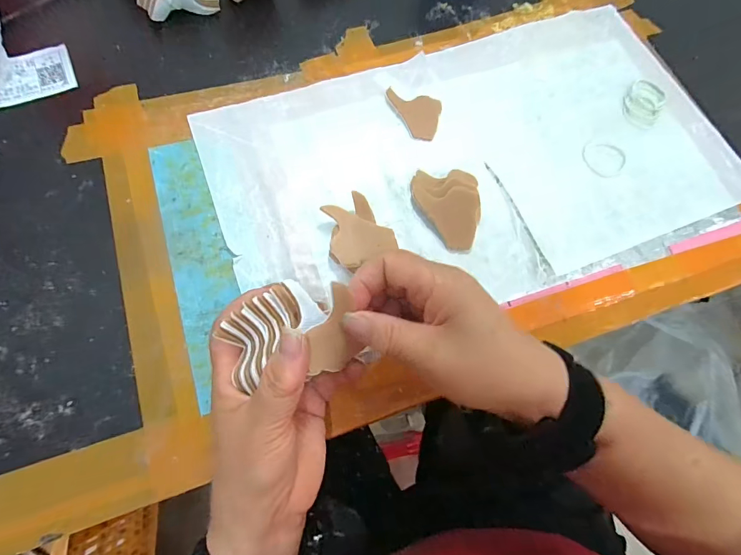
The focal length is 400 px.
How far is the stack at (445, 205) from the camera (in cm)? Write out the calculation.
Endpoints: (454, 169), (454, 252)
Physical size: about 7.4 cm
Size in the image = 252 - 169 = 83 px
Distance from the camera = focal length * physical size / size in the image = 400 * 7.4 / 83 = 35.7 cm
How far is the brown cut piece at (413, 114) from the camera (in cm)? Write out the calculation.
Endpoints: (386, 98), (442, 110)
Physical size: about 5.8 cm
Size in the image = sqrt((442 - 386)^2 + (110 - 98)^2) = 57 px
Distance from the camera = focal length * physical size / size in the image = 400 * 5.8 / 57 = 40.7 cm
